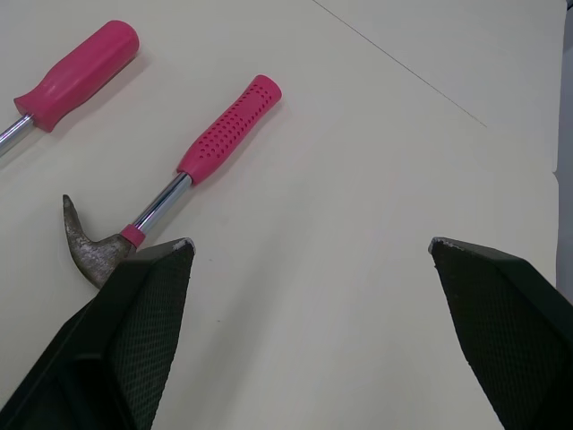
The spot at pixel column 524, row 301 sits 6 cm from the camera.
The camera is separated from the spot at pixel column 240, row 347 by 19 cm.
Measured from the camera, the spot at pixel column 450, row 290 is 9 cm away.
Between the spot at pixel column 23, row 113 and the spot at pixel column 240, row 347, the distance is 17 cm.
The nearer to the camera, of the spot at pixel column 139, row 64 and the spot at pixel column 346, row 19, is the spot at pixel column 139, row 64.
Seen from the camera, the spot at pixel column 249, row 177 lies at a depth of 23 cm.
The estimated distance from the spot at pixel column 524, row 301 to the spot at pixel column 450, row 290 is 3 cm.
